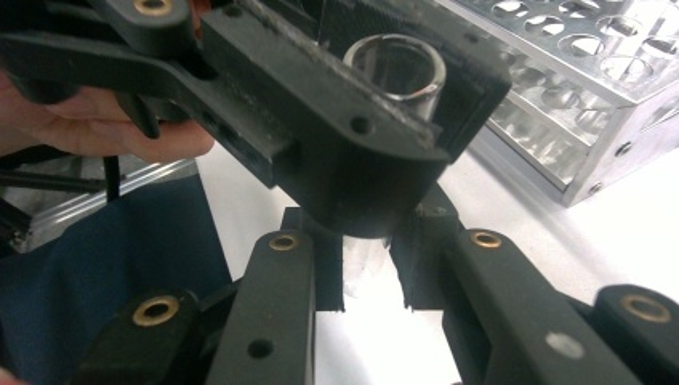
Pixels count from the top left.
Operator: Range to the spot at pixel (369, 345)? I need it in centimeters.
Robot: From the lens, the spot at pixel (369, 345) is about 16.8 cm away.
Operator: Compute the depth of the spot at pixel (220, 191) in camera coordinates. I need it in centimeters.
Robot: From the viewpoint of this photo, the spot at pixel (220, 191) is 24.5 cm away.
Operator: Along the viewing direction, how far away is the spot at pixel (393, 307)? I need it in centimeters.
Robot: The spot at pixel (393, 307) is at a depth of 17.7 cm.
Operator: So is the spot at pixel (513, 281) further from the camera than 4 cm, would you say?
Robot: Yes.
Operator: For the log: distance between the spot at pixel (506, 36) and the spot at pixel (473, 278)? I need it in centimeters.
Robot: The segment joining the spot at pixel (506, 36) and the spot at pixel (473, 278) has a length of 16.6 cm.
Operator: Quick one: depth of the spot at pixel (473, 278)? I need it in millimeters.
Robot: The spot at pixel (473, 278) is at a depth of 65 mm.
